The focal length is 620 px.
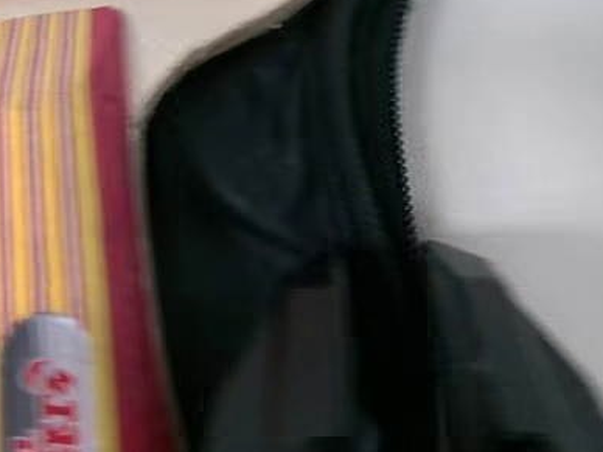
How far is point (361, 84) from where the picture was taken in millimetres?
102

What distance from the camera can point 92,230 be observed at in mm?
92

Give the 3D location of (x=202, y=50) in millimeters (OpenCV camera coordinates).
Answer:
(-17, -30, 106)

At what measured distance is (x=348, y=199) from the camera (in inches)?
3.81

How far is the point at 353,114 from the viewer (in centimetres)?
10.1

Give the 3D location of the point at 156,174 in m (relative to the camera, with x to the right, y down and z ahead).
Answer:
(-0.023, -0.008, 0.100)

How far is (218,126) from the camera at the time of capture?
104 mm

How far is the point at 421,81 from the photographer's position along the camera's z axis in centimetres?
11.1

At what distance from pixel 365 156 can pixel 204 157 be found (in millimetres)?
26

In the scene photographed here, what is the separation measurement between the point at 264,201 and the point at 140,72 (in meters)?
0.031

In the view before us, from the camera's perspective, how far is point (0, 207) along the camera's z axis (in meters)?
0.094

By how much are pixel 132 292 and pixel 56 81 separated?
0.124ft

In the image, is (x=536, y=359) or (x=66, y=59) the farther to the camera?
(x=66, y=59)

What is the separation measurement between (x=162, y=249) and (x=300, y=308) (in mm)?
31

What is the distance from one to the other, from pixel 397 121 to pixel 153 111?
41 millimetres

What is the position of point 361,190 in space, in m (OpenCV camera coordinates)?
(0.009, -0.006, 0.097)

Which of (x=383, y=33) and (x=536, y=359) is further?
(x=383, y=33)

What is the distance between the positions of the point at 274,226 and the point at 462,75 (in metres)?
0.047

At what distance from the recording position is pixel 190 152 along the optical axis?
0.333 feet

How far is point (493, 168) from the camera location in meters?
0.109

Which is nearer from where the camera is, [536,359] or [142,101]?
[536,359]
